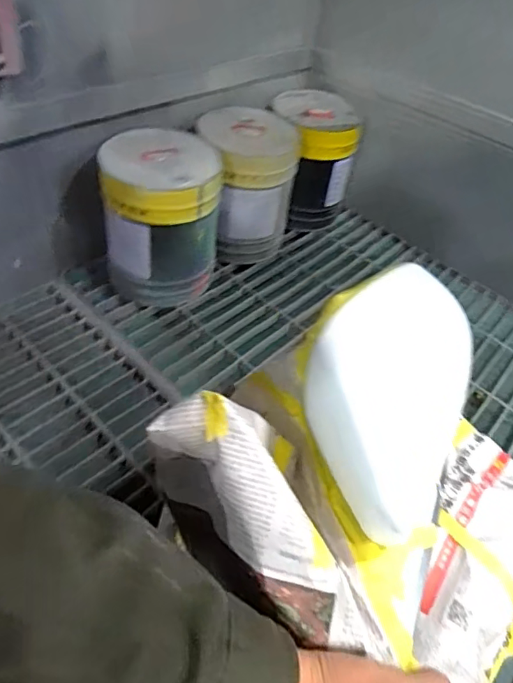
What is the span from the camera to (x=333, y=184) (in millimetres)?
1419

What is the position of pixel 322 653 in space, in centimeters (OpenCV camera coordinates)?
(4.3, 19.5, 33.7)

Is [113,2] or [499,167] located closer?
[113,2]

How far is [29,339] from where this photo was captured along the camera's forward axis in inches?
44.74

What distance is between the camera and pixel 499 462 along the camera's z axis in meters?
0.506

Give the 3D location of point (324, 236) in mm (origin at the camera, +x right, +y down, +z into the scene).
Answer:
(216, -336, 1522)

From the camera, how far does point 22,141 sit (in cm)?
97.7

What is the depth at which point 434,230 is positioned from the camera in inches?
59.79

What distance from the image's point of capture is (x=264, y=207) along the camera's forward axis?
1356 millimetres

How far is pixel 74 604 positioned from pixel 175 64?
1112mm

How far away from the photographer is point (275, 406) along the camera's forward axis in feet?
1.639

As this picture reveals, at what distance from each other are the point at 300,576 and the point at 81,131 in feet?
3.401

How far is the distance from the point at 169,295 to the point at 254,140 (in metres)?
0.434

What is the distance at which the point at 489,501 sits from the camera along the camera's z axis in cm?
47.6

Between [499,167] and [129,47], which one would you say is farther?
[499,167]

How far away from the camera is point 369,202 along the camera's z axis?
1609 mm

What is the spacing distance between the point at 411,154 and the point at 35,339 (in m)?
1.175

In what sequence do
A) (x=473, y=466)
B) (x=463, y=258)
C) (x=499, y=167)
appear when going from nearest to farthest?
(x=473, y=466) < (x=499, y=167) < (x=463, y=258)

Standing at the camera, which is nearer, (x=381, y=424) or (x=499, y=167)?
(x=381, y=424)

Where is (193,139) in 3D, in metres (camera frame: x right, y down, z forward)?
(-0.147, -0.480, 1.131)

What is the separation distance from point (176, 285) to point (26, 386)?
385 mm

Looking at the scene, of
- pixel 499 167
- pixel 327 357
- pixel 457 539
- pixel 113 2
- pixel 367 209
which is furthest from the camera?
pixel 367 209

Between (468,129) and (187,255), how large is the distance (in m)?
0.867
